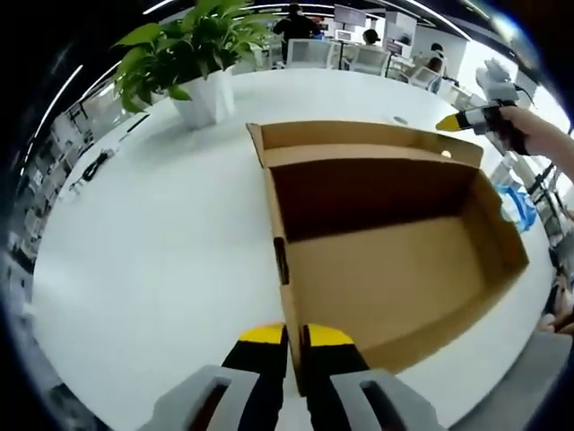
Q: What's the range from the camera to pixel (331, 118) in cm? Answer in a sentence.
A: It's about 34.7 centimetres away.
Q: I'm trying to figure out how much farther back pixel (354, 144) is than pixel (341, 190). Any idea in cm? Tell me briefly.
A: 11.1 centimetres, approximately.
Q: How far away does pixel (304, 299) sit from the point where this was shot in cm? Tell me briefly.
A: 16.3 centimetres from the camera.
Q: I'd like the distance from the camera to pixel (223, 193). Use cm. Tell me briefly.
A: Depth: 24.6 centimetres.
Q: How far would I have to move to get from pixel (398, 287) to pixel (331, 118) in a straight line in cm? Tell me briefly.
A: 35.1 centimetres
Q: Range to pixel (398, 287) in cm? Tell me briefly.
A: Maybe 16.6 centimetres.
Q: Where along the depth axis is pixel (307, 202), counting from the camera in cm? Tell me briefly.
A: About 16.7 centimetres from the camera.
